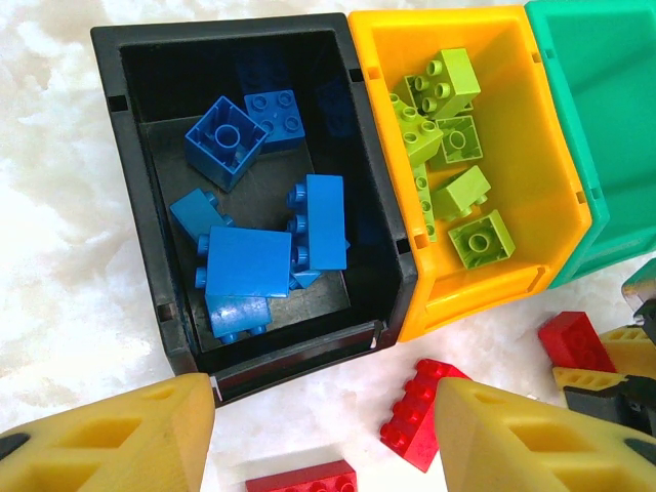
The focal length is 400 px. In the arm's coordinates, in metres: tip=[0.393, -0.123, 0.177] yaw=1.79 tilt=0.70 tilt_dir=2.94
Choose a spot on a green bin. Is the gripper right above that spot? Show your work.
Green bin: at (605, 123)
Where the gripper would land: (248, 354)
Offset right in the image ~ 0.281 m
Offset up in the image ~ 0.174 m
Image right, in the arm's axes = (cos(yaw), sin(yaw)) = (cos(1.79), sin(1.79)) = (-0.217, 0.976)
Image up, in the arm's axes = (-sin(yaw), cos(yaw)) = (-0.976, -0.217)
Move = offset right * image right + offset up * image up = 0.281 * (-0.217, 0.976) + 0.174 * (-0.976, -0.217) = (-0.231, 0.236) m
Goal = tip + move = (0.393, -0.123) + (-0.231, 0.236) = (0.162, 0.113) m
Distance to move = sqrt((-0.231)**2 + 0.236**2) = 0.330 m
Lined up (within 0.02 m)? 0.330 >= 0.02, so no
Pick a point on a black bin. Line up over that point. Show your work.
Black bin: at (123, 154)
Where the gripper would land: (248, 354)
Offset right in the image ~ -0.060 m
Offset up in the image ~ 0.085 m
Image right, in the arm's axes = (cos(yaw), sin(yaw)) = (cos(1.79), sin(1.79)) = (-0.217, 0.976)
Image up, in the arm's axes = (-sin(yaw), cos(yaw)) = (-0.976, -0.217)
Move = offset right * image right + offset up * image up = -0.060 * (-0.217, 0.976) + 0.085 * (-0.976, -0.217) = (-0.070, -0.077) m
Goal = tip + move = (0.393, -0.123) + (-0.070, -0.077) = (0.323, -0.200) m
Distance to move = sqrt((-0.070)**2 + (-0.077)**2) = 0.104 m
Lined up already (within 0.02 m)? 0.104 >= 0.02, so no
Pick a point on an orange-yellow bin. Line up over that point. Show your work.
Orange-yellow bin: at (513, 133)
Where the gripper would land: (248, 354)
Offset right in the image ~ 0.164 m
Offset up in the image ~ 0.138 m
Image right, in the arm's axes = (cos(yaw), sin(yaw)) = (cos(1.79), sin(1.79)) = (-0.217, 0.976)
Image up, in the arm's axes = (-sin(yaw), cos(yaw)) = (-0.976, -0.217)
Move = offset right * image right + offset up * image up = 0.164 * (-0.217, 0.976) + 0.138 * (-0.976, -0.217) = (-0.170, 0.130) m
Goal = tip + move = (0.393, -0.123) + (-0.170, 0.130) = (0.223, 0.007) m
Distance to move = sqrt((-0.170)**2 + 0.130**2) = 0.214 m
Lined up already (within 0.02 m)? 0.214 >= 0.02, so no
